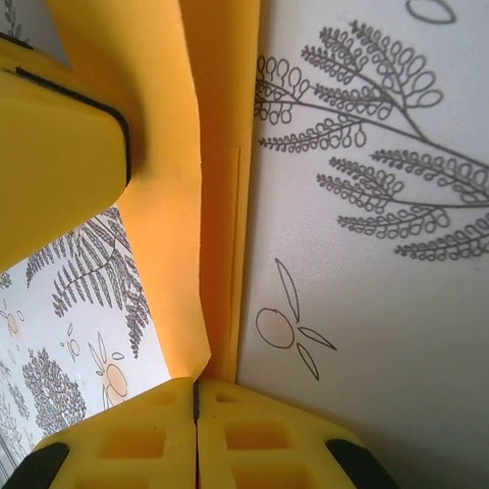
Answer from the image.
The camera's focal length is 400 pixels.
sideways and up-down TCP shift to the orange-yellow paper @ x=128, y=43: 1cm to the left, 7cm up
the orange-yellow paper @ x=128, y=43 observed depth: 7cm
